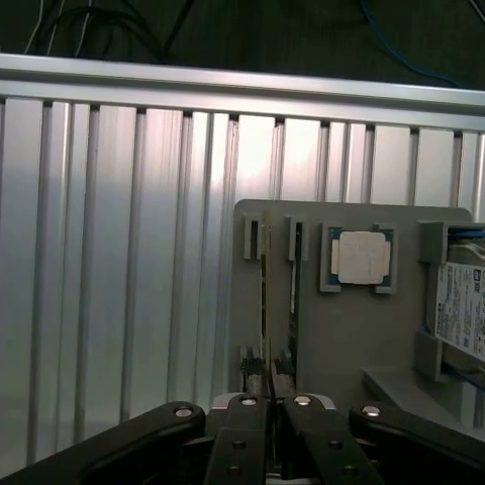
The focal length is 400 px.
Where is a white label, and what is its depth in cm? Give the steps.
Location: (468, 288)
Edge pixels: (464, 351), (469, 264)
Span in pixels = sqrt((469 - 464)**2 + (351 - 264)**2) = 87 px
Actual span ~ 6.2 cm
Distance = focal length * actual span / span in pixels = 400 * 6.2 / 87 = 28.5 cm
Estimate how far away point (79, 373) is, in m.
0.343
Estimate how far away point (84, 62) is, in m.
0.338
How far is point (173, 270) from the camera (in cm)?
34.5
